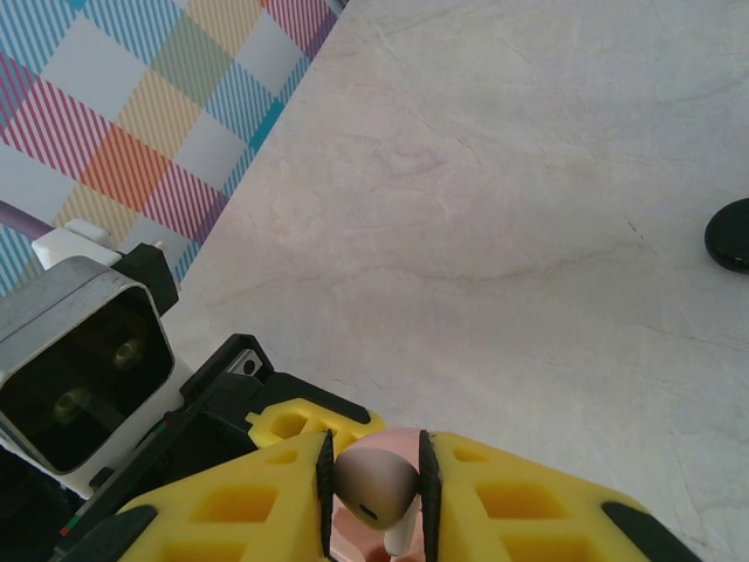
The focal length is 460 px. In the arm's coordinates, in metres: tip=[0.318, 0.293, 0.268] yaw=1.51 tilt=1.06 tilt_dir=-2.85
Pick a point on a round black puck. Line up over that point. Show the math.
Round black puck: pixel (730, 234)
Going straight down, the gripper lands at: (376, 456)
Offset right in the picture ≈ 0.113 m
Offset up in the picture ≈ 0.144 m
Picture right, in the arm's axes = (cos(yaw), sin(yaw)) = (cos(1.51), sin(1.51)) = (0.061, 0.998)
Picture up, in the arm's axes = (-sin(yaw), cos(yaw)) = (-0.998, 0.061)
Move = offset right * picture right + offset up * picture up = 0.113 * (0.061, 0.998) + 0.144 * (-0.998, 0.061) = (-0.137, 0.122) m
Goal = tip + move = (0.318, 0.293) + (-0.137, 0.122) = (0.181, 0.415) m
Length of the move = sqrt((-0.137)^2 + 0.122^2) = 0.183 m
Lined up already (within 0.02 m)? 0.183 >= 0.02, so no
